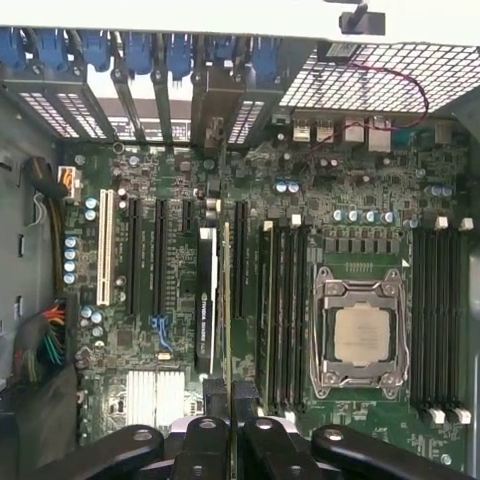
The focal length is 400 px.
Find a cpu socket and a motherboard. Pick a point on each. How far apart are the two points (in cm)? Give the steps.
Cpu socket: pixel (358, 322), depth: about 30.5 cm
Motherboard: pixel (289, 267), depth: about 30.8 cm
Gap in the image plane: about 6.8 cm
Depth gap = 30.8 - 30.5 = 0.3 cm
Total distance = sqrt(gap in the image plane^2 + depth gap^2) = sqrt(6.8^2 + 0.3^2) = 6.8 cm
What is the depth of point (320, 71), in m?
0.220
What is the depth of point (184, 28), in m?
0.159
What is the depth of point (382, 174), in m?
0.315
